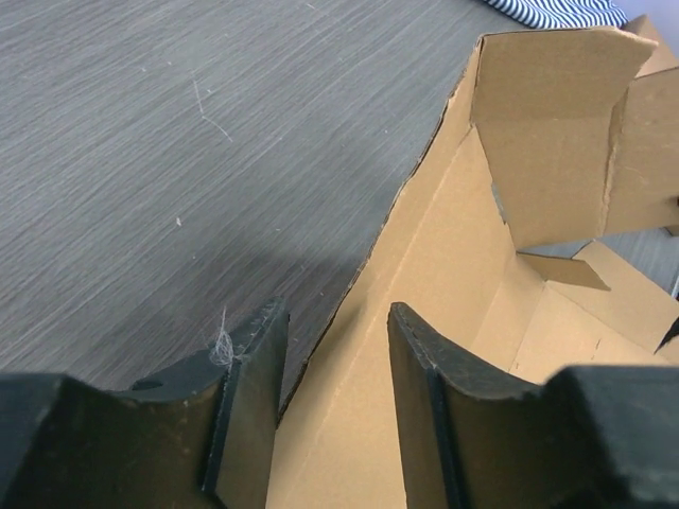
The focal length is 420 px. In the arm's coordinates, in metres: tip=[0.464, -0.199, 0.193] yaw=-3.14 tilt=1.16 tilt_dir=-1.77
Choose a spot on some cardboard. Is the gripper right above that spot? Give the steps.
Cardboard: at (555, 116)
Where the gripper would land: (231, 329)
Offset right in the picture ≈ 0.123 m
Offset up in the picture ≈ 0.107 m
Picture right, in the arm's axes = (cos(yaw), sin(yaw)) = (cos(-3.14), sin(-3.14)) = (-1.000, -0.002)
Picture up, in the arm's axes = (-sin(yaw), cos(yaw)) = (0.002, -1.000)
Move = offset right × picture right + offset up × picture up = 0.123 × (-1.000, -0.002) + 0.107 × (0.002, -1.000) = (-0.123, -0.107) m
Goal = tip + move = (0.464, -0.199) + (-0.123, -0.107) = (0.341, -0.306) m
Length of the move = √((-0.123)² + (-0.107)²) = 0.163 m
Lined up (within 0.02 m)? 0.163 ≥ 0.02, so no
